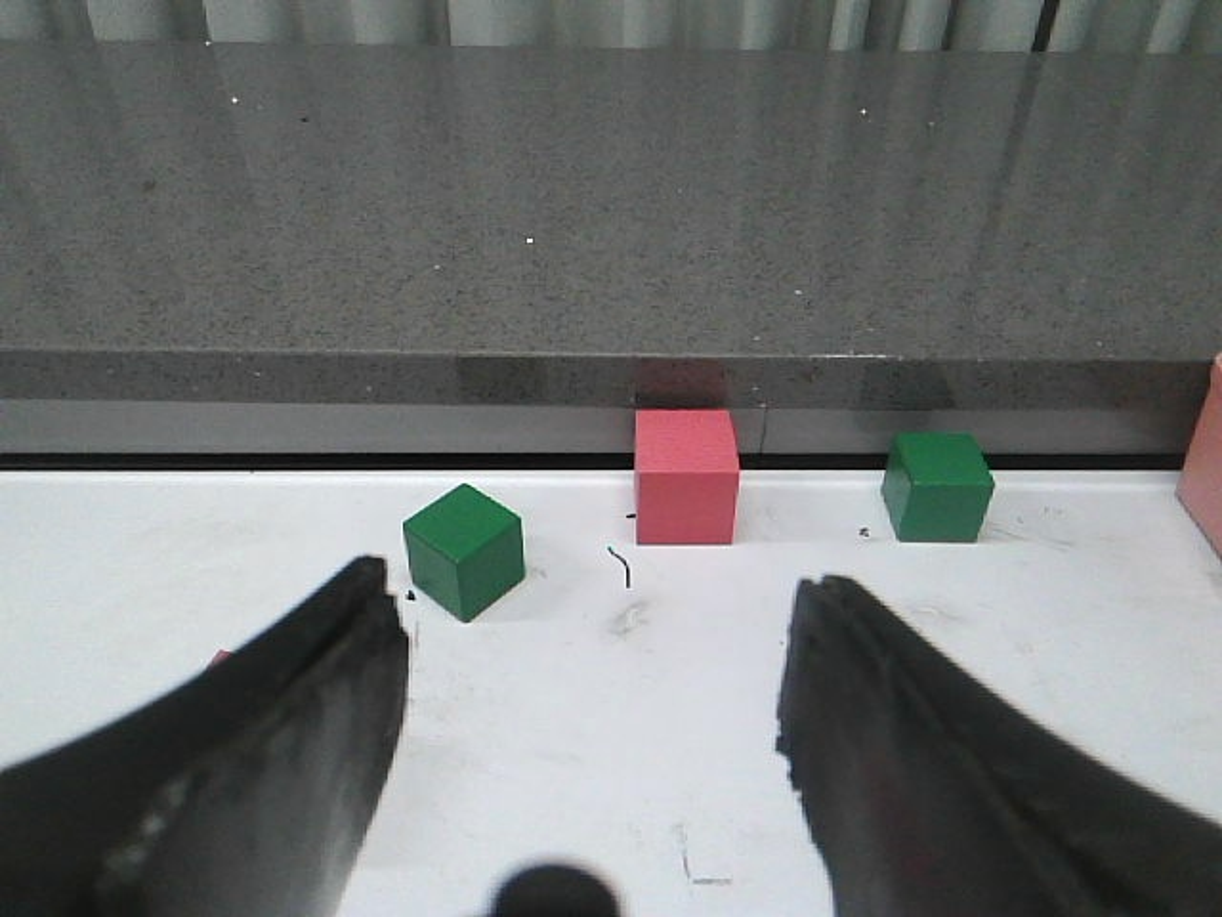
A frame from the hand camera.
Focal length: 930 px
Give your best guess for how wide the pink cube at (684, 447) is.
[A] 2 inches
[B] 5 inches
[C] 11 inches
A
